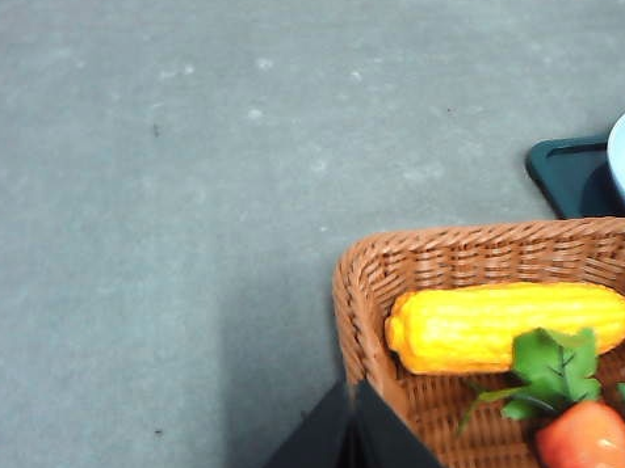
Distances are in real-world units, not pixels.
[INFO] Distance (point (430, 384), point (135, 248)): 21.0 cm
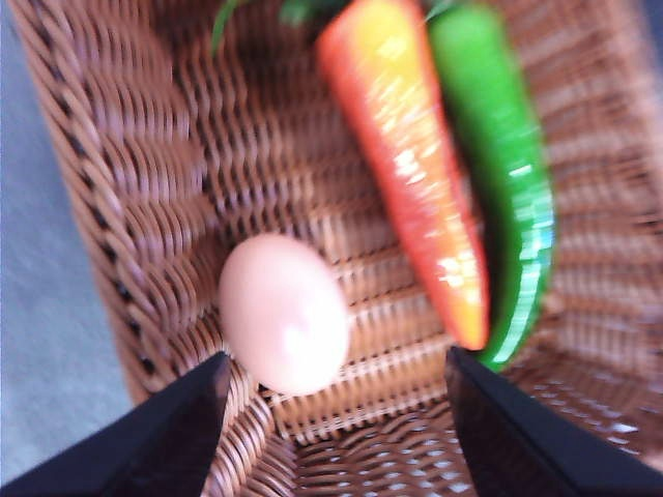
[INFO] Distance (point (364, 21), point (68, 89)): 9.4 cm
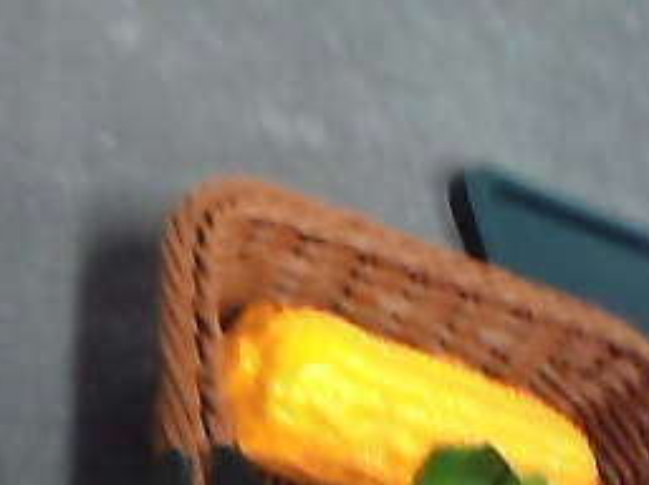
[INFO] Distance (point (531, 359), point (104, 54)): 19.2 cm
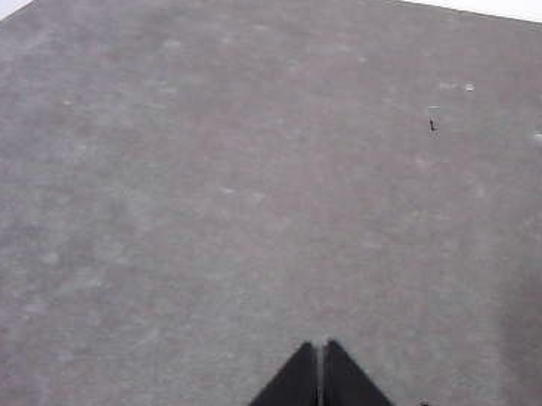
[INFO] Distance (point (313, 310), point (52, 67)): 29.7 cm
